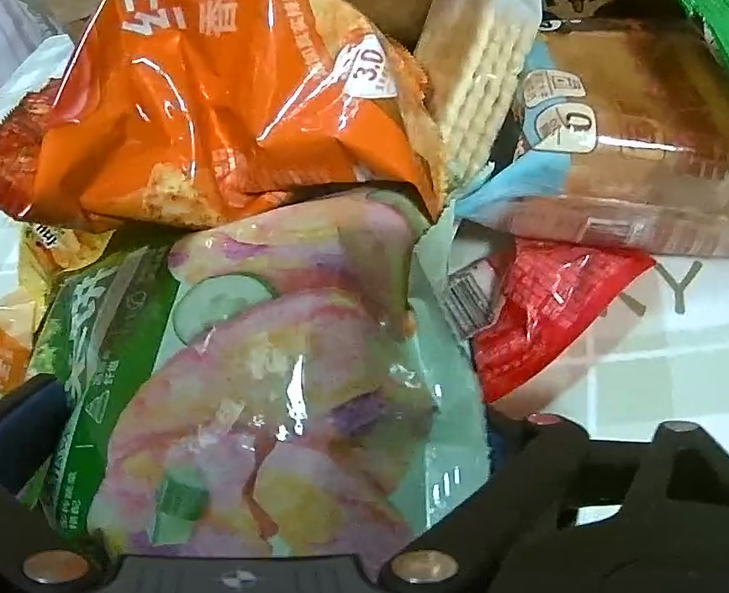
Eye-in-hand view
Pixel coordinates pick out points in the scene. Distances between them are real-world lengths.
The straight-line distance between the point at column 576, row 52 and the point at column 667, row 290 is 3.1 in.
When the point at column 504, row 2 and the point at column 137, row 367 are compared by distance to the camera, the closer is the point at column 137, row 367.
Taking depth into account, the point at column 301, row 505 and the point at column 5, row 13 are 28.6 in apart.
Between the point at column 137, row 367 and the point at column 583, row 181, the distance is 4.7 in.
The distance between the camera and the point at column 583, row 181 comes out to 6.3 in.
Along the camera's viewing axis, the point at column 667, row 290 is 6.9 in out.
